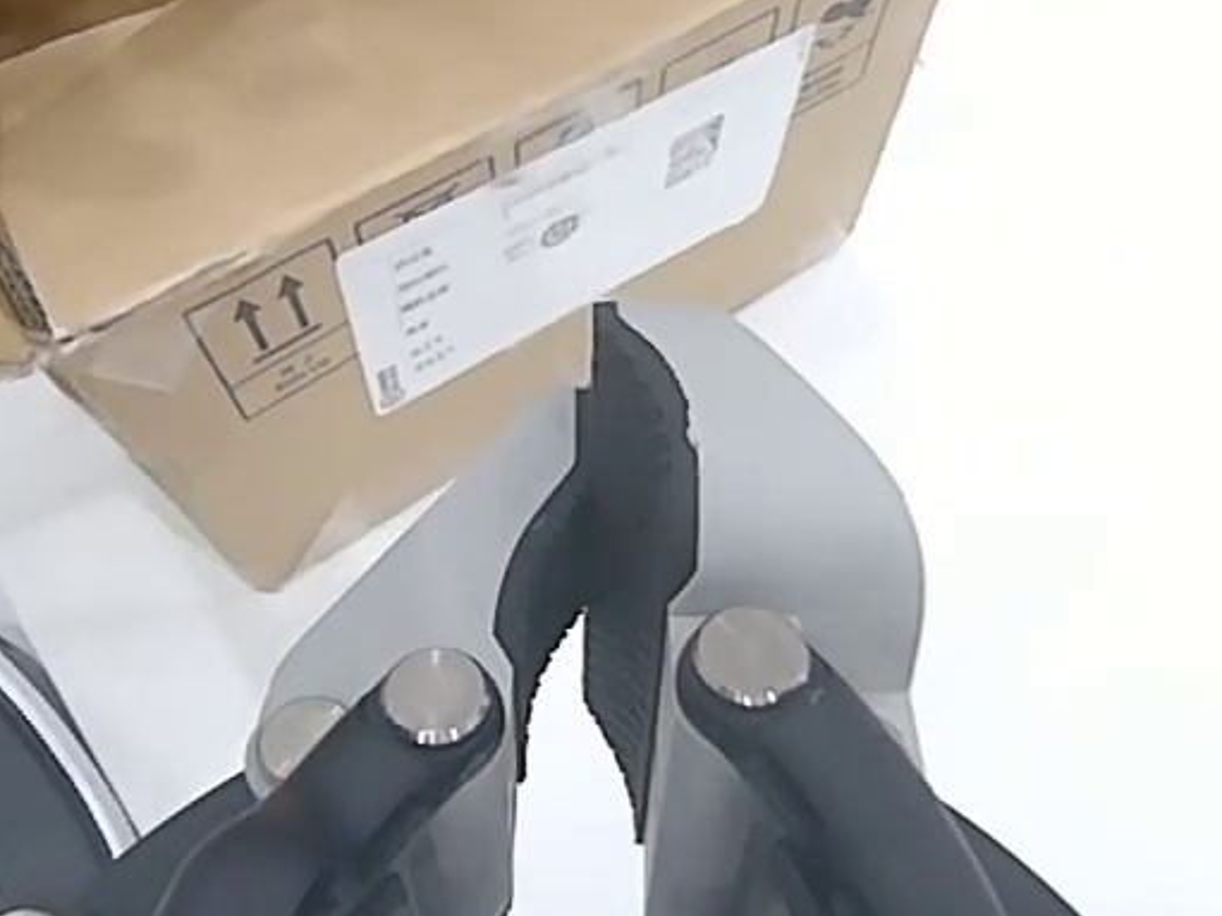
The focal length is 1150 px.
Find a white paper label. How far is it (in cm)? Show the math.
Position in the image: (546, 240)
Endpoints: (355, 337), (787, 125)
Size in the image = sqrt((787 - 355)^2 + (337 - 125)^2) = 481 px
Physical size: about 12.5 cm
Distance = focal length * physical size / size in the image = 1150 * 12.5 / 481 = 29.9 cm
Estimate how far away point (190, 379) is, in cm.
24.1
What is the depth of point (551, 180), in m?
0.26
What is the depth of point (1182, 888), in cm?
31.9
